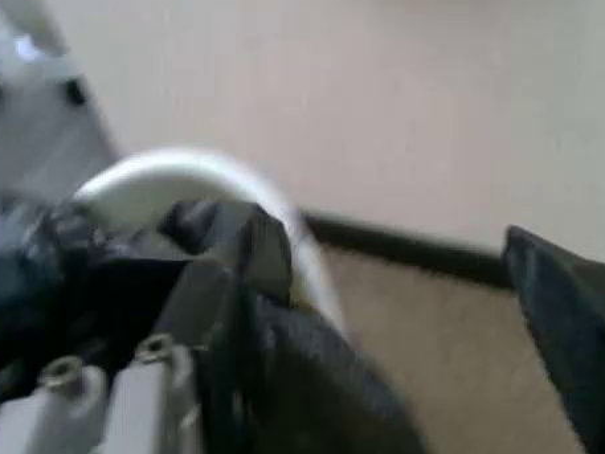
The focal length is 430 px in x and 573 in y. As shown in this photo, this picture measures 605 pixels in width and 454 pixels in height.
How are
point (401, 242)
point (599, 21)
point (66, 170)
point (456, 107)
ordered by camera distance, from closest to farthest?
point (599, 21)
point (456, 107)
point (401, 242)
point (66, 170)

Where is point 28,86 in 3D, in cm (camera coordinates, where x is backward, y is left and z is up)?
(-124.5, 74.9, 28.7)

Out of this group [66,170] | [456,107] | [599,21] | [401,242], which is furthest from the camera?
[66,170]

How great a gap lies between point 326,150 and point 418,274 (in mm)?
201

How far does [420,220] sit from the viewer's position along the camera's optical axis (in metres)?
0.596

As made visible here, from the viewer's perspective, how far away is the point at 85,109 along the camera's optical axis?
1.134 meters

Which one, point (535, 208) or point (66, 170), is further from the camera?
point (66, 170)

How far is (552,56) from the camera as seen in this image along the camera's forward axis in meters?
0.395

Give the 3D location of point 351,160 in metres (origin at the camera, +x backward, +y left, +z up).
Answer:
(-0.588, -0.068, 0.067)

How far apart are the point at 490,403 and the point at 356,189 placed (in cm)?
27.8

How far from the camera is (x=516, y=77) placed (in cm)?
42.3

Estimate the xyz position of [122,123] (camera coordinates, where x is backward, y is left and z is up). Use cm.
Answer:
(-76.1, 30.4, 13.1)

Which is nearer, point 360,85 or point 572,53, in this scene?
point 572,53

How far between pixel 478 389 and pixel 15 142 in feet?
3.680

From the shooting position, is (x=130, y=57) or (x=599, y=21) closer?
(x=599, y=21)

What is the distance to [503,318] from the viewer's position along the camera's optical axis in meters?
0.571

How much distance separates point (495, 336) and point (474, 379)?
0.057 m

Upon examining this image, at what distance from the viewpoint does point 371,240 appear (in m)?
0.659

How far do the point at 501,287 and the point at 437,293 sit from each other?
0.293ft

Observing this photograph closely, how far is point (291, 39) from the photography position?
51.8 cm

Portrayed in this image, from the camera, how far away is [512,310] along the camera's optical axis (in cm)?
57.2

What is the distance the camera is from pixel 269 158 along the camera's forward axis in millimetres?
656

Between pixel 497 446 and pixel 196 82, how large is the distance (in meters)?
0.537
